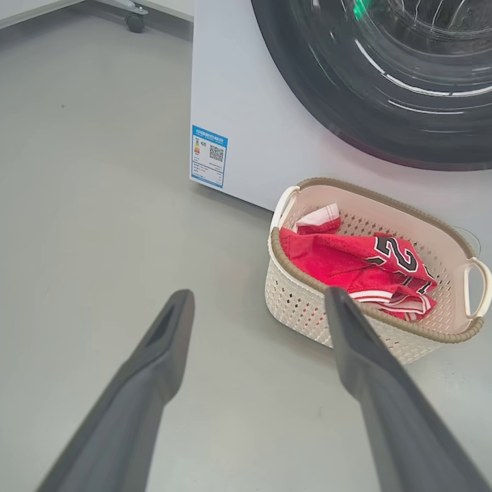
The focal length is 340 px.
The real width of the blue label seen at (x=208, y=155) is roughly 6.3 cm.
